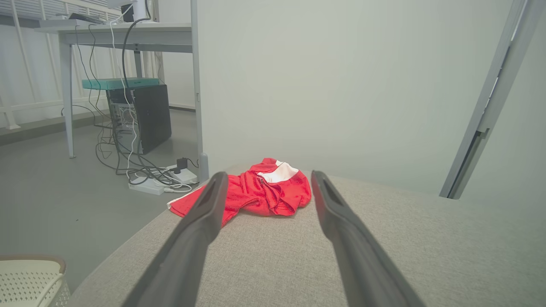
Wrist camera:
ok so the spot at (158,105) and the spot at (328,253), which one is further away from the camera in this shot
the spot at (158,105)
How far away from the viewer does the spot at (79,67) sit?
170.2 centimetres
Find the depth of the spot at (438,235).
33.1 centimetres
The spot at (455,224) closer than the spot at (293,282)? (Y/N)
N
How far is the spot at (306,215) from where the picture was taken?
36.5 centimetres
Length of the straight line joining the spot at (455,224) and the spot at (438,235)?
6.5 centimetres
